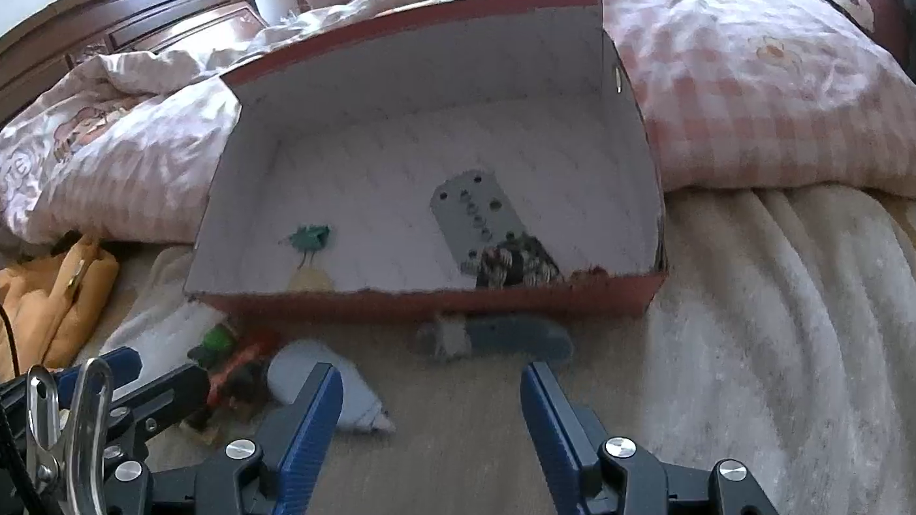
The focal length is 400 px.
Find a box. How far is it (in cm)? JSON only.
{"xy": [358, 119], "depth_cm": 30.1}
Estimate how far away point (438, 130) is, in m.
0.28
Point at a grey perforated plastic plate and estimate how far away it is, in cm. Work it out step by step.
Location: (471, 207)
Endpoints: (444, 237), (508, 200)
Size in the image = √((508 − 444)² + (237 − 200)²) = 74 px
True size ≈ 4.4 cm
Distance from the camera = focal length × true size / size in the image = 400 × 4.4 / 74 = 23.8 cm
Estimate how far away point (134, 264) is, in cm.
40.4
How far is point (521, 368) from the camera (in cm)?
18.5
